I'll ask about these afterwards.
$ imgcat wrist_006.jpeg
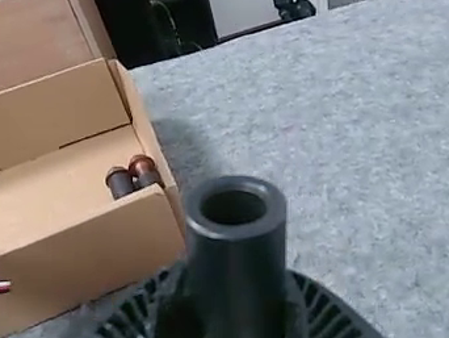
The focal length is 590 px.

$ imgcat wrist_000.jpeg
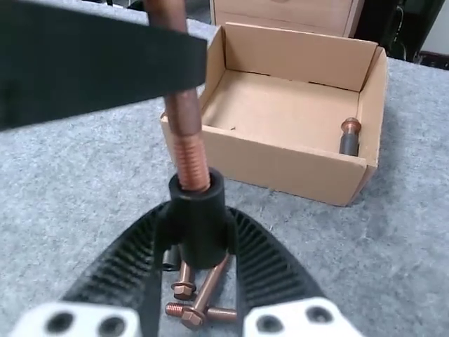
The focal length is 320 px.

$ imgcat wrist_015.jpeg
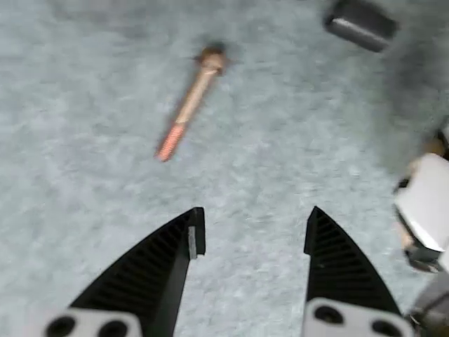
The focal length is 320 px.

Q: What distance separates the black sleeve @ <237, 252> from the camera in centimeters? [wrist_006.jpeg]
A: 11.1 cm from the camera.
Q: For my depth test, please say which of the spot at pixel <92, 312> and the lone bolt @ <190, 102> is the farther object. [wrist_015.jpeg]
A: The lone bolt @ <190, 102> is deeper.
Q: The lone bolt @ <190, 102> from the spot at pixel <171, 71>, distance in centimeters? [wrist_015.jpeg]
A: Looks like 2.2 cm.
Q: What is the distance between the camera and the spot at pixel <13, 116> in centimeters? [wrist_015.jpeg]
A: The camera is 21.6 cm from the spot at pixel <13, 116>.
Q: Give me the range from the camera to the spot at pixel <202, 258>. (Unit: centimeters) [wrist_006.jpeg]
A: Looks like 11.5 cm.
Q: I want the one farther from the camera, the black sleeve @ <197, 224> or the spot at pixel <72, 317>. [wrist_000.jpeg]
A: the black sleeve @ <197, 224>
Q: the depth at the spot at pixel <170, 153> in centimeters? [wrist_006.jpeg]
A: Roughly 49.3 cm from the viewpoint.
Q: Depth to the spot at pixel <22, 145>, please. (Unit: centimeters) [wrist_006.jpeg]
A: 50.9 cm or so.
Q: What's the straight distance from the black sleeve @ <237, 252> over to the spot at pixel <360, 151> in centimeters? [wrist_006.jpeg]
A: Around 34.2 cm.
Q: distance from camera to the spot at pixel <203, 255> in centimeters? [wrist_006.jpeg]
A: Maybe 11.4 cm.
